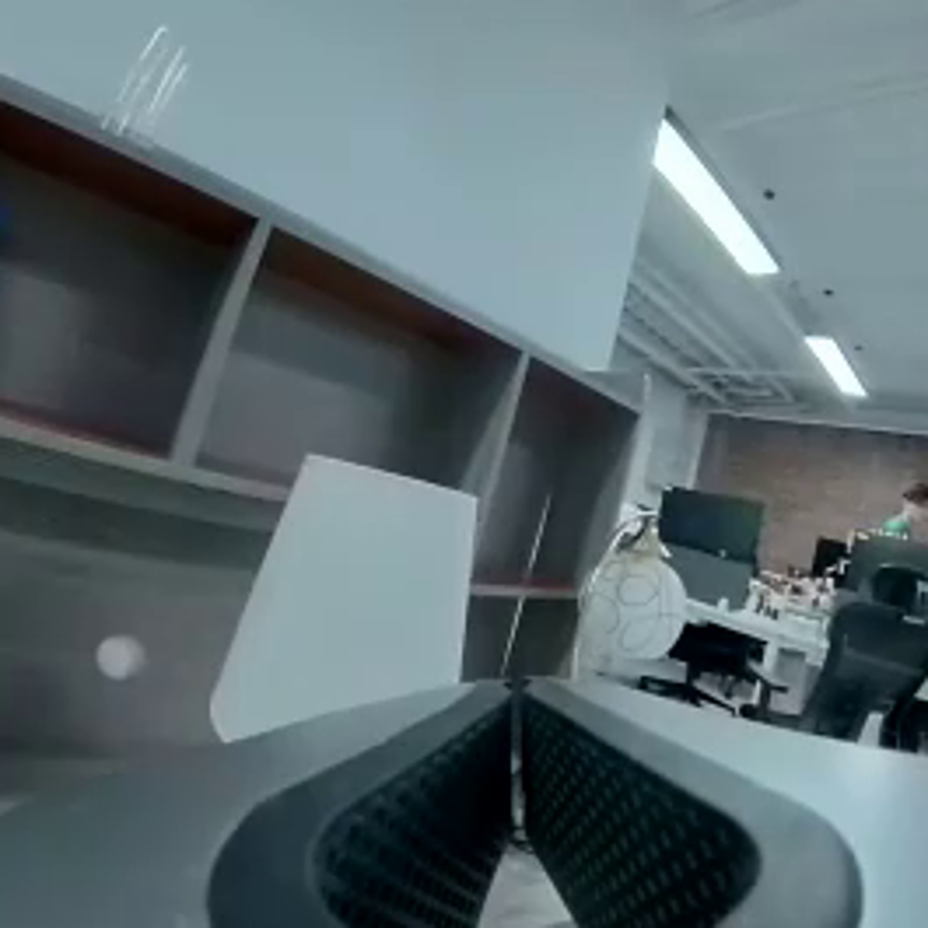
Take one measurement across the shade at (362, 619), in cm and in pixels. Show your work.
Actual size ≈ 12.2 cm
Edge pixels: (251, 592), (462, 645)
Apparent size = √((462 - 251)² + (645 - 592)²) = 218 px
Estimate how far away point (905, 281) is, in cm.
279.2
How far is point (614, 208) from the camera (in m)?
0.877
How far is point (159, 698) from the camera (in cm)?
44.7
